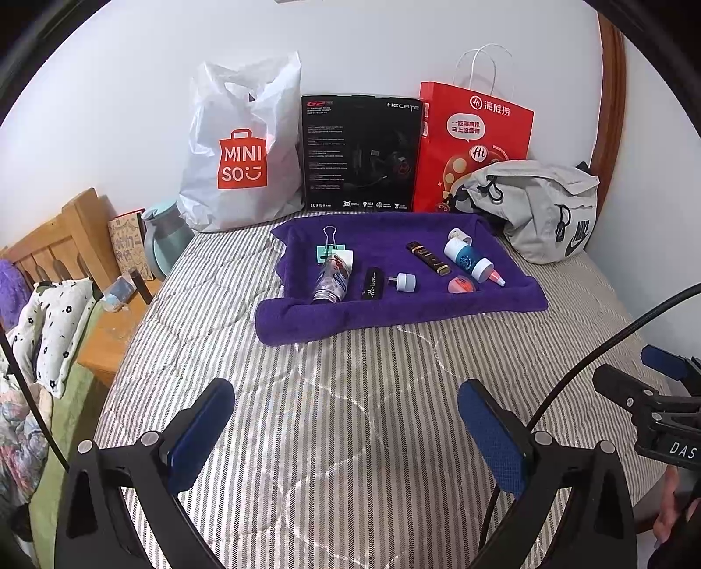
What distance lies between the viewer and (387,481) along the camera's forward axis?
0.188m

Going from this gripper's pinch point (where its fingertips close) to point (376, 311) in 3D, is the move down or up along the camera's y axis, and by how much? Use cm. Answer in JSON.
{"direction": "up", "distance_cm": 2.6}

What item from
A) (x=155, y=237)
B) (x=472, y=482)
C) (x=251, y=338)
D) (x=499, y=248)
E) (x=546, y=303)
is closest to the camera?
(x=472, y=482)

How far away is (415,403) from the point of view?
24.1cm

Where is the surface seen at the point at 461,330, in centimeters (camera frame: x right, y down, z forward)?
(13.9, 3.2, 30.4)

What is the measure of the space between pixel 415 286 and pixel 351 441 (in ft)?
0.715

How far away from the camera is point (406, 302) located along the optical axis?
28.8cm

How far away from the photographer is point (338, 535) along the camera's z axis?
15.4 centimetres

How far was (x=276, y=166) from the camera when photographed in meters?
0.392

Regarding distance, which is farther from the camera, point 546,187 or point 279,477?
point 546,187

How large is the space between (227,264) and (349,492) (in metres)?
0.363

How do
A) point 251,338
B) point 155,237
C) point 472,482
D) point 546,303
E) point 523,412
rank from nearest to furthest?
point 472,482
point 523,412
point 251,338
point 546,303
point 155,237

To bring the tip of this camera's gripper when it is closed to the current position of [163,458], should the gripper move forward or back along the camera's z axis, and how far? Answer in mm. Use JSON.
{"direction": "back", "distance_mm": 75}

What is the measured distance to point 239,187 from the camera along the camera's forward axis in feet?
1.290

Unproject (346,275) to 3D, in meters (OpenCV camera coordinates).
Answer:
(0.000, -0.037, 0.343)

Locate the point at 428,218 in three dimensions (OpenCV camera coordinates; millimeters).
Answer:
(143, -150, 439)

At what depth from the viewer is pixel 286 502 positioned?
0.174 meters

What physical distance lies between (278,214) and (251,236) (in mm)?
66

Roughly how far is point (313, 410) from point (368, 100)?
0.462 m

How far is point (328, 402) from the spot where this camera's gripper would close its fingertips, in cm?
12.8

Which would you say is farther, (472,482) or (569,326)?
(569,326)

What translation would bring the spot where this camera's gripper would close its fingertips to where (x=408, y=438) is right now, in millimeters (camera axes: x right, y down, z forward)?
(56, 85, 85)

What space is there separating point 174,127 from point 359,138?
0.426 metres

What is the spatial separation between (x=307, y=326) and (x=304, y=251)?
0.504 ft

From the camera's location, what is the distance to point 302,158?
0.438 metres

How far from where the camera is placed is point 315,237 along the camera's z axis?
420mm

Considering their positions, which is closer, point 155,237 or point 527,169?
point 527,169
